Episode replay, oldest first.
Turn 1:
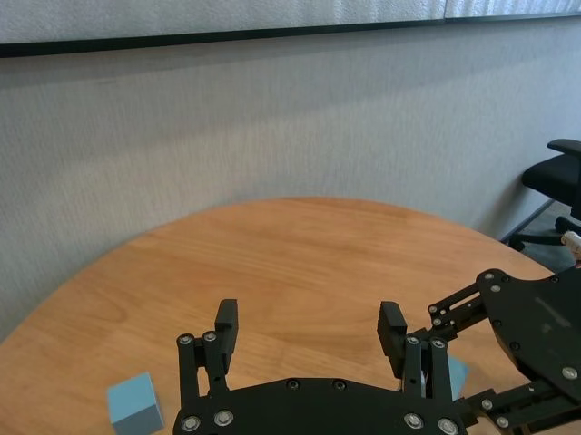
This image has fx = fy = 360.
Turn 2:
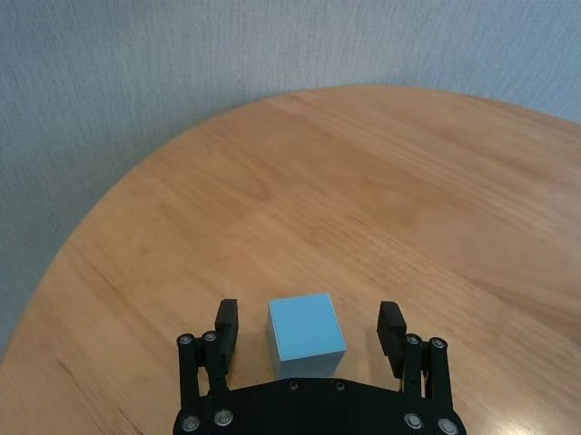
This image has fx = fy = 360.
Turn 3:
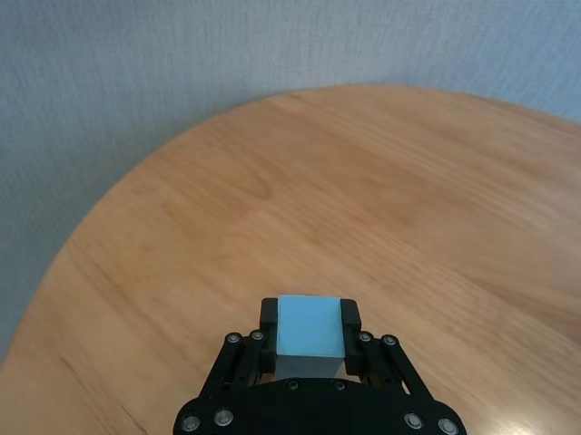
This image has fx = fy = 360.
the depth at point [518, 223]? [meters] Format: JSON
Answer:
{"result_m": 0.272}
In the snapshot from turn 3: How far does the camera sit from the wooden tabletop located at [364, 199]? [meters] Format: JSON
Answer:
{"result_m": 0.275}
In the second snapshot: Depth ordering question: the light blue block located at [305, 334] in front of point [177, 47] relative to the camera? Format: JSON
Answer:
{"result": true}
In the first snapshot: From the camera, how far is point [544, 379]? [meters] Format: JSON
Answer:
{"result_m": 0.178}
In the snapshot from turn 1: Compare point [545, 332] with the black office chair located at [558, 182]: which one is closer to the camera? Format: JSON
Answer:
{"result": "point [545, 332]"}
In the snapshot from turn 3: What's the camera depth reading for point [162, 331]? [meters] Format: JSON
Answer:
{"result_m": 0.186}
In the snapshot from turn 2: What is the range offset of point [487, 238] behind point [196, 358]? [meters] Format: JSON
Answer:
{"result_m": 0.121}
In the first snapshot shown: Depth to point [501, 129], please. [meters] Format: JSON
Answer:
{"result_m": 1.200}
